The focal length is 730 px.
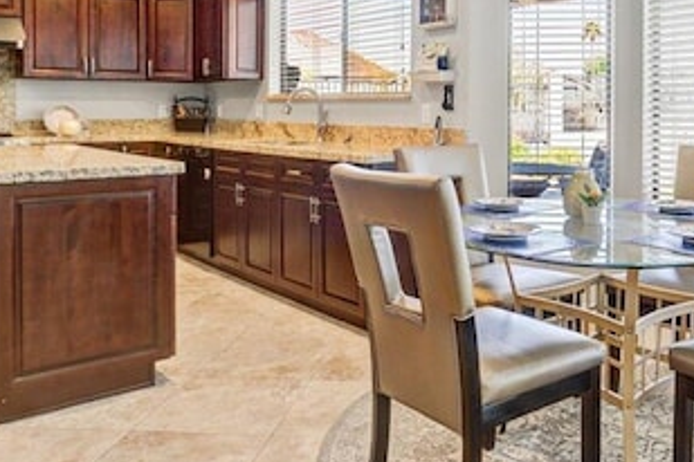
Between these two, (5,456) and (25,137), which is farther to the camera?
(25,137)

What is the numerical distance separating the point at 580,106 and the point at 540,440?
1937 millimetres

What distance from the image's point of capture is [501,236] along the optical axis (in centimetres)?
214

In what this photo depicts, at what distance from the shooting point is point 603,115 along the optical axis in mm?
3764

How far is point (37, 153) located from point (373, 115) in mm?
1960

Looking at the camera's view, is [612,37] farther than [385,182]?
Yes

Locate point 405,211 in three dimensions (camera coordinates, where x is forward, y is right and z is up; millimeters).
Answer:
(1797, 148, 49)

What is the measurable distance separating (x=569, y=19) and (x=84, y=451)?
2.96 meters

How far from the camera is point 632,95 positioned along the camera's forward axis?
3678 millimetres

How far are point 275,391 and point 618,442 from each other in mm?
1409

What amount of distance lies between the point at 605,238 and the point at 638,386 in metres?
0.92

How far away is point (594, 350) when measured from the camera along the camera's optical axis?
6.66ft

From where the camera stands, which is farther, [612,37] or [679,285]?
[612,37]

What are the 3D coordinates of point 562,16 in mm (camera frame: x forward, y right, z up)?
(3753, 1177, 1170)

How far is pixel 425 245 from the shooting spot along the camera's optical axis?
178 centimetres

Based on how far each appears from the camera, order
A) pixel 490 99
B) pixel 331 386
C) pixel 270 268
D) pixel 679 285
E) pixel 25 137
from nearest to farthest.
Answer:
1. pixel 679 285
2. pixel 331 386
3. pixel 490 99
4. pixel 270 268
5. pixel 25 137

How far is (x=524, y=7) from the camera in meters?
3.81

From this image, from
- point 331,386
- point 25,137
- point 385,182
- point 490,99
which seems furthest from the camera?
point 25,137

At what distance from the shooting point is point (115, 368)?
10.7ft

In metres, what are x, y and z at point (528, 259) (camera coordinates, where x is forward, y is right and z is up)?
(1.89, 0.48, -0.07)

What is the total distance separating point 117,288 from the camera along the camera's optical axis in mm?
3189

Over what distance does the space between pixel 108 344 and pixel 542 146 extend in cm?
229

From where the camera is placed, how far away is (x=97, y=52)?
20.0 ft
